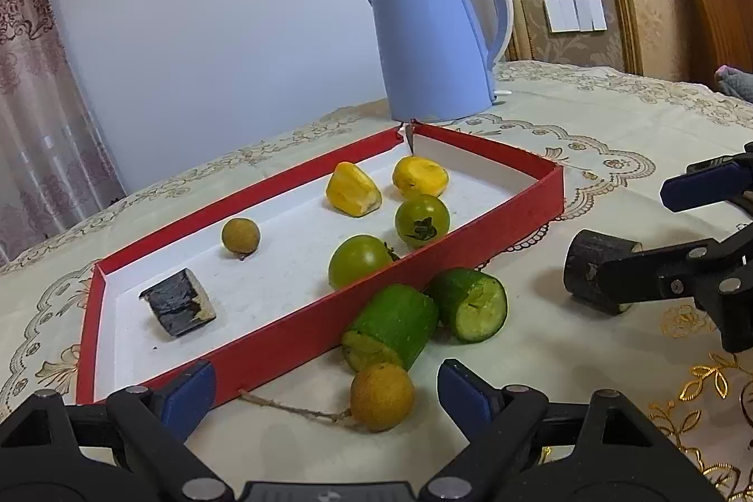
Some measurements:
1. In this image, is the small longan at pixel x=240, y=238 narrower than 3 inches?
yes
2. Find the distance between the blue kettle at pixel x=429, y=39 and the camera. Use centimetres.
45.8 centimetres
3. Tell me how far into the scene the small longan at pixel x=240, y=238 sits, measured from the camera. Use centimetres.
30.1 centimetres
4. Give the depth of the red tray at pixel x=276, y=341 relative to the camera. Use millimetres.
185 millimetres
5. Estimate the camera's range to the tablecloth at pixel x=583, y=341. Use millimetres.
162 millimetres
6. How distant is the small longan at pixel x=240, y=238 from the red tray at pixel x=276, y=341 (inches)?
5.3 inches
